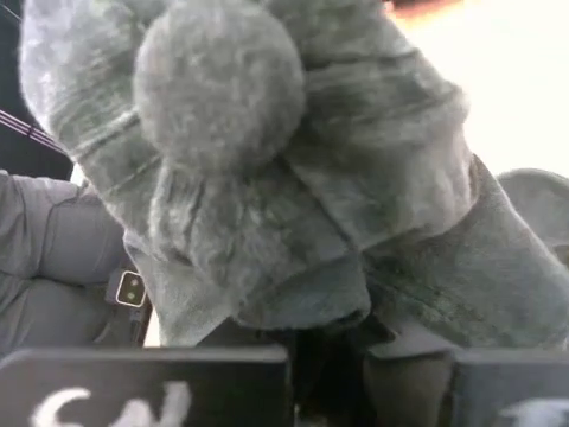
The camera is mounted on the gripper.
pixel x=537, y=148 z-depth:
37.9 cm
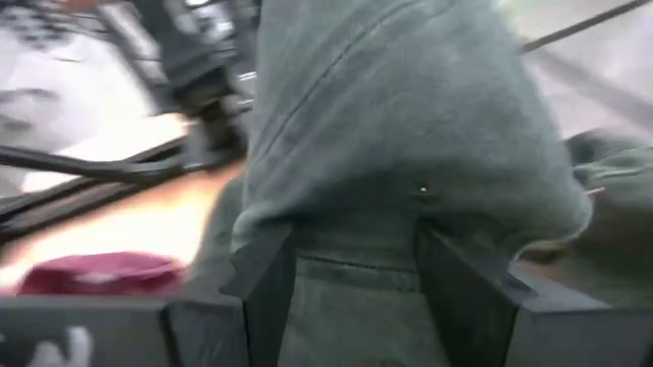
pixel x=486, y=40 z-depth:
9.1 cm
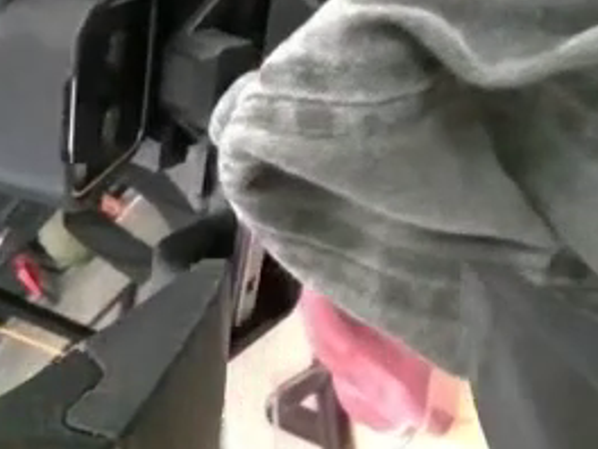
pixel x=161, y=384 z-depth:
7.2 cm
